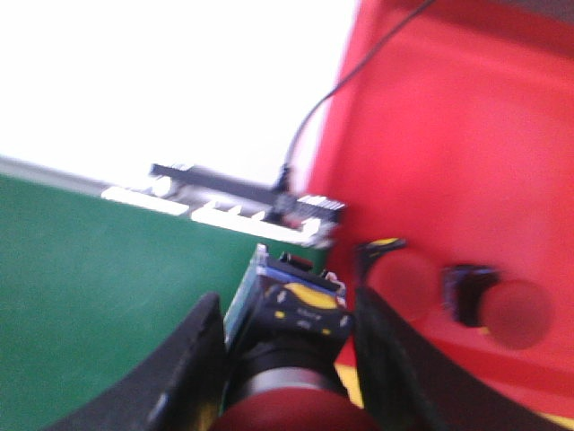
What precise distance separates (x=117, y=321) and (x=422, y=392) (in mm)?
207

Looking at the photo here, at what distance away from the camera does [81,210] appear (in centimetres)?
23.6

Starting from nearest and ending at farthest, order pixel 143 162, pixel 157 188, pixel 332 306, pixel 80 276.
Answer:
pixel 332 306 → pixel 80 276 → pixel 157 188 → pixel 143 162

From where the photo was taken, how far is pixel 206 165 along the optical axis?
306 millimetres

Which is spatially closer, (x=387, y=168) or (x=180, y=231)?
(x=180, y=231)

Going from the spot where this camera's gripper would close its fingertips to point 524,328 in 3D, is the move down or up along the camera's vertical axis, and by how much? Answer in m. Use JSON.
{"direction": "down", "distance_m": 0.035}

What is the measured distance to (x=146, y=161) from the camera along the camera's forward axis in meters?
0.304

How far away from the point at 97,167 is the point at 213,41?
0.384 feet

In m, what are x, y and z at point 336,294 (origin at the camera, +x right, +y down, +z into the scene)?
(0.014, 0.024, 0.120)

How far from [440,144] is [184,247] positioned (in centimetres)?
19.2

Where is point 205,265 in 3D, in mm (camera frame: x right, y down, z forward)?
(-42, 33, 240)

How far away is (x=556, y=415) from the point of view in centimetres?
30.5

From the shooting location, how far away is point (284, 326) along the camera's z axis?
0.109m

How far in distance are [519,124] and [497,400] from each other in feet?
0.967

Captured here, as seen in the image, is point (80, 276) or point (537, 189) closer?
point (80, 276)

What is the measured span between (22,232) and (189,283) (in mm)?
92

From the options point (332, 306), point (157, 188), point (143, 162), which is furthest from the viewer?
point (143, 162)

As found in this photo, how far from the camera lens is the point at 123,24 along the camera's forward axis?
30.3cm

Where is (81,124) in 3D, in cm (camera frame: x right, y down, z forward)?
(-13.8, -5.5, 30.3)

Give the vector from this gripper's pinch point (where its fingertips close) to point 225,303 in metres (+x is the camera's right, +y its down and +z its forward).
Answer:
(-0.035, 0.021, 0.124)

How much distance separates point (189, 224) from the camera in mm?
238

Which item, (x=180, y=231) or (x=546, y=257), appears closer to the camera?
(x=180, y=231)

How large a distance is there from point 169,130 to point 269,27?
0.099 meters

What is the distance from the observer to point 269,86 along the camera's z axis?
1.008ft

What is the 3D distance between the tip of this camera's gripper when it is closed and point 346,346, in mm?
208

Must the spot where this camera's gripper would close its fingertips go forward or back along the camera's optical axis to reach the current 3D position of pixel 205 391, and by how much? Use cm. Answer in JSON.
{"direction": "back", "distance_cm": 2.6}

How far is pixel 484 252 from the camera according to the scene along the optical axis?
12.47 inches
